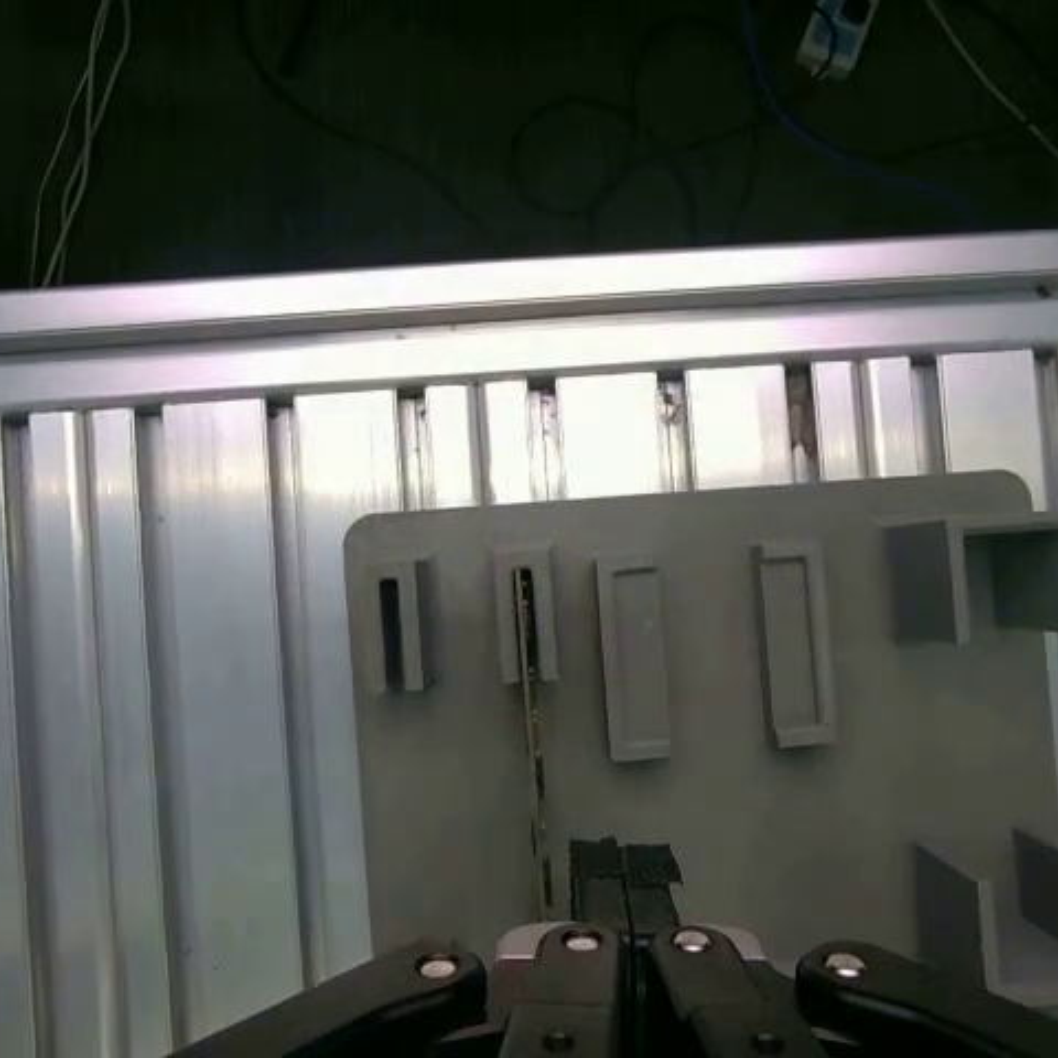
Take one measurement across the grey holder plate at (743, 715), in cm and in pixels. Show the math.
Actual span: about 20.6 cm
Edge pixels: (363, 782), (1049, 734)
Span in pixels = sqrt((1049 - 363)^2 + (782 - 734)^2) = 688 px
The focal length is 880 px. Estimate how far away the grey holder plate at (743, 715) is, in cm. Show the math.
Depth = focal length * actual span / span in pixels = 880 * 20.6 / 688 = 26.3 cm
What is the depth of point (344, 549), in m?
0.258
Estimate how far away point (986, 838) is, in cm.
25.9
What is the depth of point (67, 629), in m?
0.260
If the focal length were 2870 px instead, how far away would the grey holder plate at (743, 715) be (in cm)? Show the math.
Depth = focal length * actual span / span in pixels = 2870 * 20.6 / 688 = 85.9 cm
